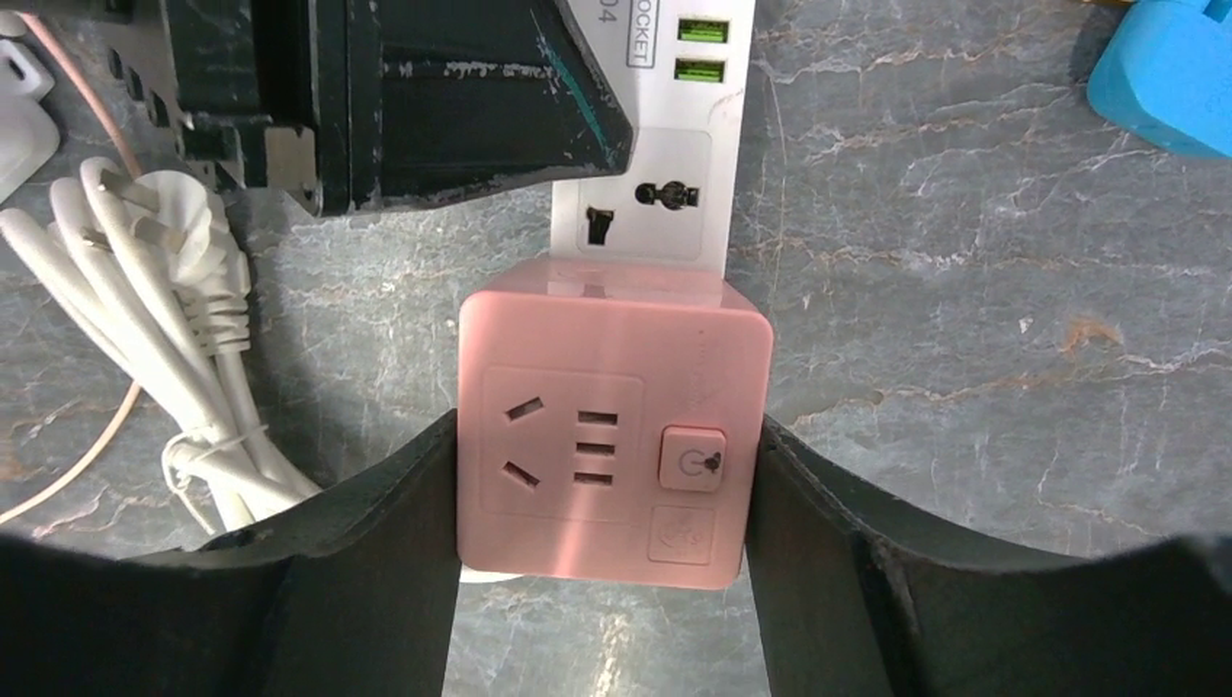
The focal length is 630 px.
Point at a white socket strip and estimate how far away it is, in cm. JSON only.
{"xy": [669, 44], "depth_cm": 15.8}
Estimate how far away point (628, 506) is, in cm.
12.3
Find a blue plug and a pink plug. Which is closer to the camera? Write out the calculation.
Blue plug: at (1161, 79), depth ≈ 16.5 cm
Pink plug: at (613, 355), depth ≈ 11.6 cm
Compare the depths: 11.6 < 16.5
Closer to the camera: pink plug
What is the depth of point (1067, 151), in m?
0.19
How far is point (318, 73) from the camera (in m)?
0.09
